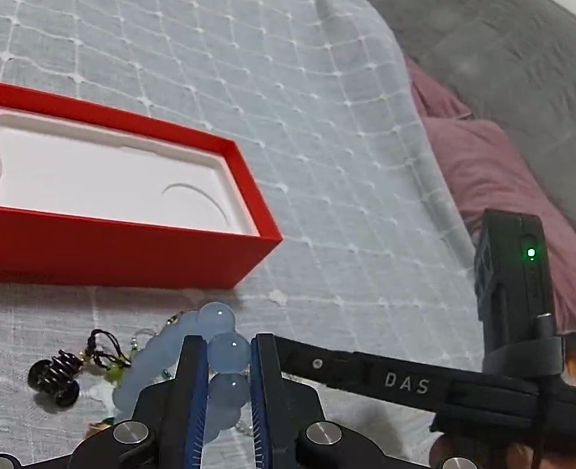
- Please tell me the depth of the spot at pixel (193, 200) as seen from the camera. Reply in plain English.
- Along the camera's viewing axis, the spot at pixel (193, 200) is 10.9 inches out.
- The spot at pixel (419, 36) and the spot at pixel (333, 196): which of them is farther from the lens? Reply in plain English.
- Between the spot at pixel (333, 196) and the spot at pixel (419, 36), the one that lies farther from the camera is the spot at pixel (419, 36).
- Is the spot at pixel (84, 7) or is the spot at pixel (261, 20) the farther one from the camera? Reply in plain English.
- Ranking the spot at pixel (84, 7) and the spot at pixel (261, 20) by depth, the farther comes out as the spot at pixel (261, 20).
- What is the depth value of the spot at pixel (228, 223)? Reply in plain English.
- The depth at the spot at pixel (228, 223) is 11.2 inches.
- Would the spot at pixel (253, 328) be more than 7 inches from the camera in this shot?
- yes
